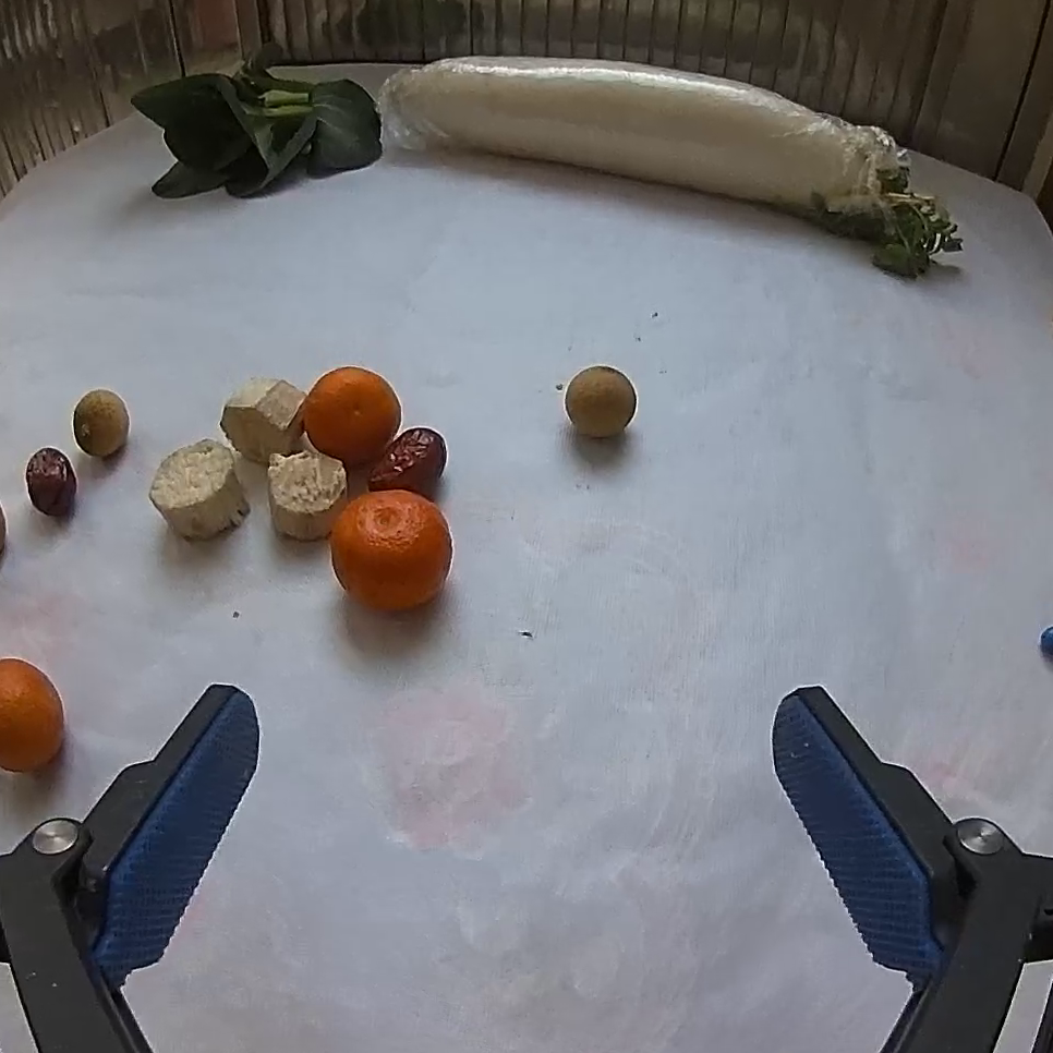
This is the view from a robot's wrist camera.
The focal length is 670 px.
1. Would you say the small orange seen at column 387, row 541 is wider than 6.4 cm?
Nope
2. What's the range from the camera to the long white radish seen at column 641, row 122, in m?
0.316
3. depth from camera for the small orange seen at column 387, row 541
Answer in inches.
6.8
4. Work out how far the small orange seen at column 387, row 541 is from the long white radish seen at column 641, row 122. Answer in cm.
28.1
